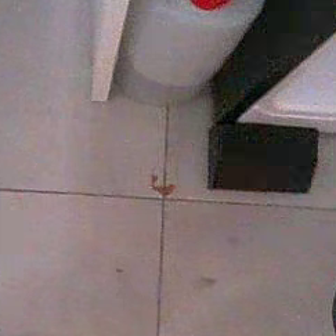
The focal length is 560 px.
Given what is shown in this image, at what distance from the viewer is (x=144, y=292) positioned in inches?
24.35

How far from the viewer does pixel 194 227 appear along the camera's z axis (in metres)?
0.629

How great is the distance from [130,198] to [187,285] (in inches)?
4.61

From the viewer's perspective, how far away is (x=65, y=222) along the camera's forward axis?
0.608 meters

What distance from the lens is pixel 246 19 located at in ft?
1.533

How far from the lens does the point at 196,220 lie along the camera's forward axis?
63.0 centimetres

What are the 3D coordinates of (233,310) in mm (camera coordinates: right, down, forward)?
(73, 162, 632)

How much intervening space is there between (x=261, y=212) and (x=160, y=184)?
0.122m

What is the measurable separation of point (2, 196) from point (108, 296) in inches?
6.36

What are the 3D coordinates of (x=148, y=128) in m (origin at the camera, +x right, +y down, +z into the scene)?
(-0.024, -0.044, 0.628)

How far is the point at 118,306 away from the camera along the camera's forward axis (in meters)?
0.609

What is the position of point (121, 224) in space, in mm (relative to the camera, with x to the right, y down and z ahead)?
(-54, 63, 615)

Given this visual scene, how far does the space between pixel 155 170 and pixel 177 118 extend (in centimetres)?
6.5

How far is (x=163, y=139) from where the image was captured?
633mm

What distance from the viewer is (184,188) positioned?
0.634 metres

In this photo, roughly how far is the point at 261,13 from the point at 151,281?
0.307m

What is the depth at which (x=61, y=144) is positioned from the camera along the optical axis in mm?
606

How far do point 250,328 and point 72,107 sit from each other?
32.0cm
